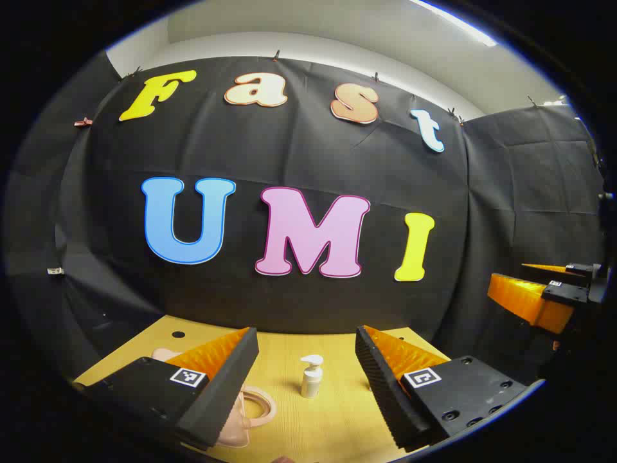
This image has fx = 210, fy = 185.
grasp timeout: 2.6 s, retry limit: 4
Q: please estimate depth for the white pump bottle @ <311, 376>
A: Roughly 0.351 m from the viewpoint.
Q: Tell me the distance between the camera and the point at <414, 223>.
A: Roughly 0.723 m.
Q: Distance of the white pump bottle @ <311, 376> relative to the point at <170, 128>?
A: Approximately 0.956 m.
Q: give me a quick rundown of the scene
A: A fisheye view looks past two black and orange gripper fingers at a light wood table with a white pump bottle and a pinkish item with a loop handle on it. Behind it hangs a black backdrop with colorful letters spelling "Fast UMI". Another orange and black gripper-like part is visible at the right.
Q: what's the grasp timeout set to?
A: 2.6 s
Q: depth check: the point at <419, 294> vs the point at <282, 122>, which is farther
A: The farther one is the point at <419, 294>.
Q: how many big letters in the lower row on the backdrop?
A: There are three letters in the lower row.
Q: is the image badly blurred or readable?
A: It's readable, with the big letters on the backdrop coming through clearly despite the fisheye distortion.
